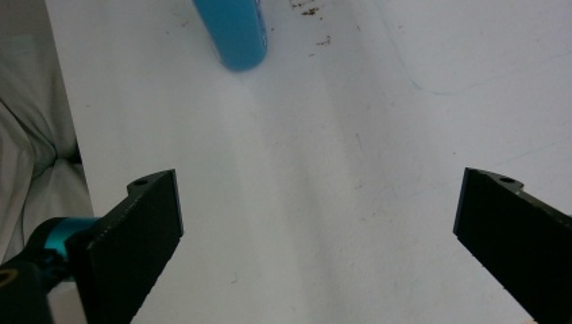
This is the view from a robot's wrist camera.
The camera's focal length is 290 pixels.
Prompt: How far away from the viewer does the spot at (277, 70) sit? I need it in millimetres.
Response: 267 millimetres

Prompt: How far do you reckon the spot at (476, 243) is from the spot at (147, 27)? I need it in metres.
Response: 0.306 metres

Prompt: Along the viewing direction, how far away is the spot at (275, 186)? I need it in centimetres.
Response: 25.3 centimetres

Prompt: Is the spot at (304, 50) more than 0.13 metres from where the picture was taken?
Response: yes

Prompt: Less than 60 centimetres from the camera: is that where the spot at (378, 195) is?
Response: yes

